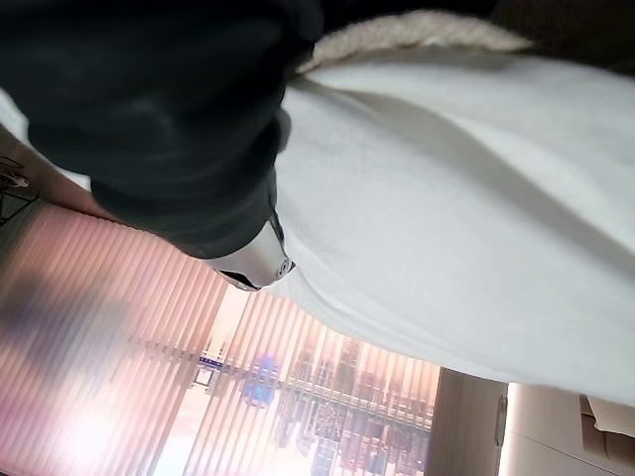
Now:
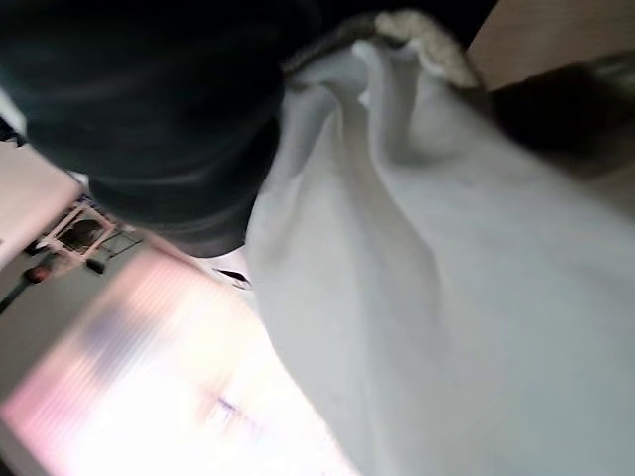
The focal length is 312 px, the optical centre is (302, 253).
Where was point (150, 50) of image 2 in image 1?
on the gripper
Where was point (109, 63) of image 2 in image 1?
on the gripper
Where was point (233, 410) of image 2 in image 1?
[215, 365]
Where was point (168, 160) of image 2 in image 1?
moved
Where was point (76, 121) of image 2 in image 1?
on the gripper
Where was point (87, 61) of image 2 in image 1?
on the gripper
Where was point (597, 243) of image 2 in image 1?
out of view
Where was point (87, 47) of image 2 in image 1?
on the gripper
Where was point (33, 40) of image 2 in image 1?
on the gripper
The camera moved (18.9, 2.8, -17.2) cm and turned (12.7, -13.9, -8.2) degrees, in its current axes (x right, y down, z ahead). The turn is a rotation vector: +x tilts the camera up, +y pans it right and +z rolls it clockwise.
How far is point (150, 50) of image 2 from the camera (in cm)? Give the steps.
Same point in image 1: it moves with the camera, so can't triangulate
Depth by eye: about 6.7 cm
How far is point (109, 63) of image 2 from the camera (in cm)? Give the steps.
Same point in image 1: it moves with the camera, so can't triangulate
Depth by eye: about 6.6 cm
